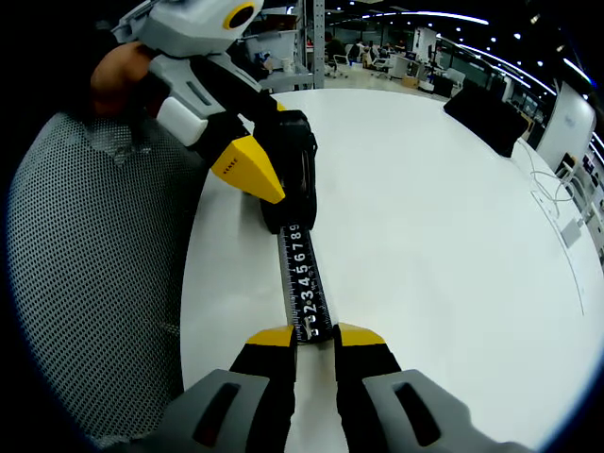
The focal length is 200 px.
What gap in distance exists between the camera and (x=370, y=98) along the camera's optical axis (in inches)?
15.29

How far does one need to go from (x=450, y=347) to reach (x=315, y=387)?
0.105m

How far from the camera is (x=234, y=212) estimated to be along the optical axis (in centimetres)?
18.8

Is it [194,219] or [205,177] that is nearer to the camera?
[194,219]

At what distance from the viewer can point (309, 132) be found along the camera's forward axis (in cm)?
13.3

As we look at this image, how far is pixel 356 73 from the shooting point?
3.078 m

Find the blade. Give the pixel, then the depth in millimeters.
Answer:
(305, 269), 140 millimeters

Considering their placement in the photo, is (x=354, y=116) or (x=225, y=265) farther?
(x=354, y=116)

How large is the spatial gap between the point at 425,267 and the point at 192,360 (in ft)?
0.660

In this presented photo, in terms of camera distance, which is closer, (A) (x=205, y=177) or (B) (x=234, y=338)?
(B) (x=234, y=338)

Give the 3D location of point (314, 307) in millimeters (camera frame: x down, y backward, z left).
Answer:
(48, -121, -3)

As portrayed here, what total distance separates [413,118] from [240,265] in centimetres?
41.7

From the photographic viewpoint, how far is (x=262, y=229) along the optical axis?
17.5 cm

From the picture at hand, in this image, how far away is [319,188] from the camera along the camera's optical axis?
0.668ft

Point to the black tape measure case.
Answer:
(294, 159)

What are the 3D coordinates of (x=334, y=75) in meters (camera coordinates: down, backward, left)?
(-2.847, -2.824, -0.455)

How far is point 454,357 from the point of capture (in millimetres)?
101

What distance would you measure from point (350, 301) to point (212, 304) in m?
0.105

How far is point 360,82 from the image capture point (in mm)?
2605
